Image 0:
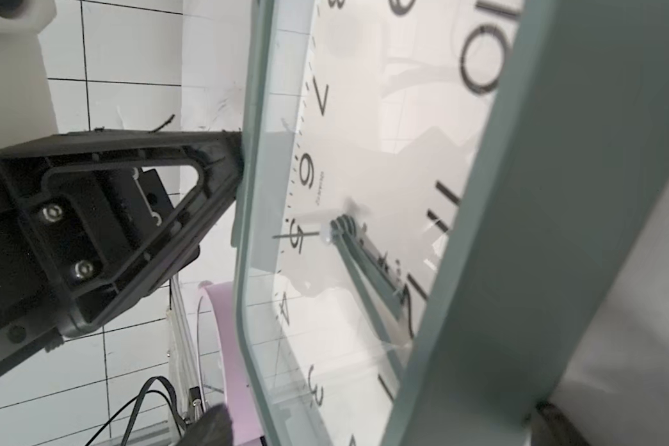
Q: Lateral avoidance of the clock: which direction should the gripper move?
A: left
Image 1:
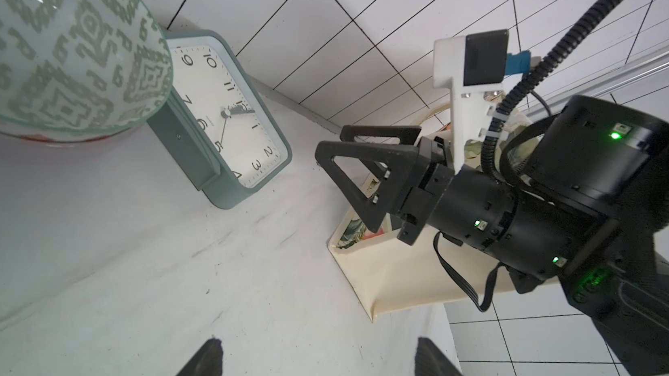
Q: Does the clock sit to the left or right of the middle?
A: left
